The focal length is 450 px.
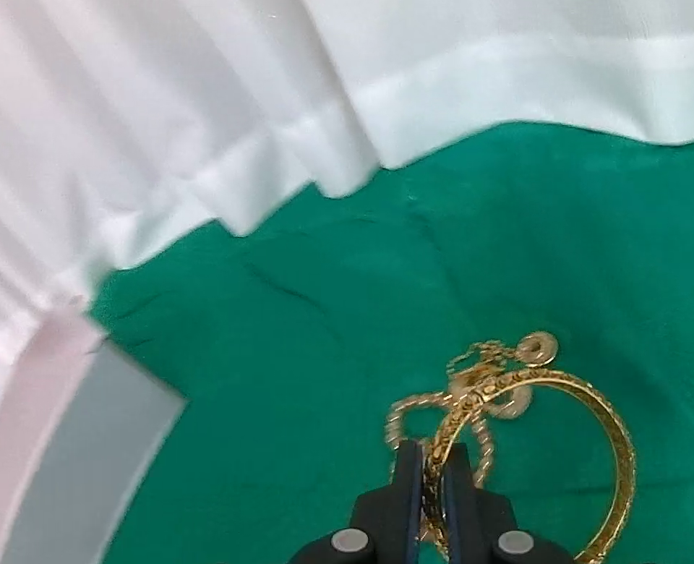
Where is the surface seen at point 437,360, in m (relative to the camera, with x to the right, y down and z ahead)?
(0.051, 0.044, 0.245)

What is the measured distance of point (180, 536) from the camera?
0.26m

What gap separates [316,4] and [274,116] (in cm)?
12.3

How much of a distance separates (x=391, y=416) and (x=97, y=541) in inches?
11.74

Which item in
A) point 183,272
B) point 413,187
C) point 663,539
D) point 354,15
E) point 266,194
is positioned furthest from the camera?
point 183,272

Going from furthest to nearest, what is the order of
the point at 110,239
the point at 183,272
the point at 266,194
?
the point at 110,239
the point at 183,272
the point at 266,194

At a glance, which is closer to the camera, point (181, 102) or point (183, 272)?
point (181, 102)

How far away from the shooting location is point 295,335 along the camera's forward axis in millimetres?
334

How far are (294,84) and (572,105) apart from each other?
239 mm

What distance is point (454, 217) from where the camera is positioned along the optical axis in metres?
0.32

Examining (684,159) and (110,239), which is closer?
(684,159)

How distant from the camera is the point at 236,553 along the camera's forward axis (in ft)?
0.75

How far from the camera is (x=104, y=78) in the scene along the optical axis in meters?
0.45

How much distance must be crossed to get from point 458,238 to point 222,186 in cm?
29.0

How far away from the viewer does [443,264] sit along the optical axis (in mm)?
293

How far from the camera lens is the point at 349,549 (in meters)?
0.07

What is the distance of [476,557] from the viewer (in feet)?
0.22

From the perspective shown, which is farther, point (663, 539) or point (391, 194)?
point (391, 194)

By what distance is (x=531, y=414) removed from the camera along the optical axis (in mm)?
189

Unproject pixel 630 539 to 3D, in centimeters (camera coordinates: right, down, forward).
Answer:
(10.9, 10.1, 12.6)

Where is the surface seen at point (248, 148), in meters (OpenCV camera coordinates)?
(-0.111, -0.145, 0.461)

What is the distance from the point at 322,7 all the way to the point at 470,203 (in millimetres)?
204

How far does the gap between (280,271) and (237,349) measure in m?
0.08
